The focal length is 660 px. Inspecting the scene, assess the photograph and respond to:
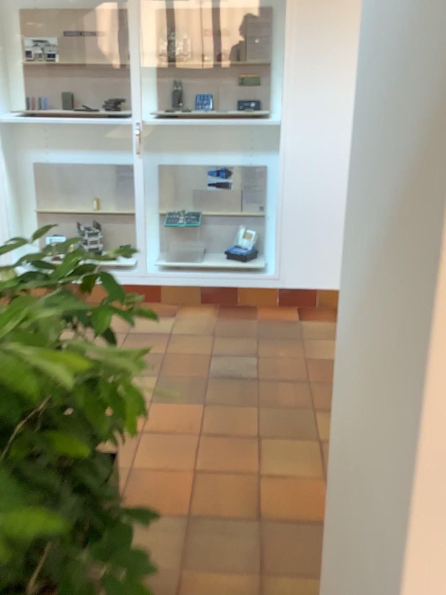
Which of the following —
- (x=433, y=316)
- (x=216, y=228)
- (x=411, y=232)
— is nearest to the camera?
(x=433, y=316)

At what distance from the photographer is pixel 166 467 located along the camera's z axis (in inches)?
102

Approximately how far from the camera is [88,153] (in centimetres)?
428

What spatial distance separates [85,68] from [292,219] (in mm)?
1611

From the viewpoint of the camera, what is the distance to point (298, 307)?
416 cm

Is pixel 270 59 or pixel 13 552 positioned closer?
pixel 13 552

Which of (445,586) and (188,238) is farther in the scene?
(188,238)

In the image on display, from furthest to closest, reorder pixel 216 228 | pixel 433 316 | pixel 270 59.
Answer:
pixel 216 228 → pixel 270 59 → pixel 433 316

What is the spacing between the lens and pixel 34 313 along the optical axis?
106 cm

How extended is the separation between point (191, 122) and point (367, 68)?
312 cm

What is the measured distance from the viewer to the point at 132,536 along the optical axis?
6.93 ft

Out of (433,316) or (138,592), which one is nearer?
(433,316)

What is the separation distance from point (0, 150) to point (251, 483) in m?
2.85

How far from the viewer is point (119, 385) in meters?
1.15

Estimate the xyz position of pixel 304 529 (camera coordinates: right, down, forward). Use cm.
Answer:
(27, 78, 228)

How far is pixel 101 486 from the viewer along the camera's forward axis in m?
1.30

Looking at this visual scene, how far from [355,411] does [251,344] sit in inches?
104

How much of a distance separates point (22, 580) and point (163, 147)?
11.4 feet

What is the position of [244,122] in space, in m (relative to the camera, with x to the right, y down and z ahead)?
(0.13, -1.06, 3.95)

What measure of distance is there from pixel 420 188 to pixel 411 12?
0.20 meters

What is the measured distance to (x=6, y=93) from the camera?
13.6 feet

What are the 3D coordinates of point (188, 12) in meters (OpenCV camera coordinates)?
(-0.21, -1.73, 3.93)

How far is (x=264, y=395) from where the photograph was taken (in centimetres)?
313
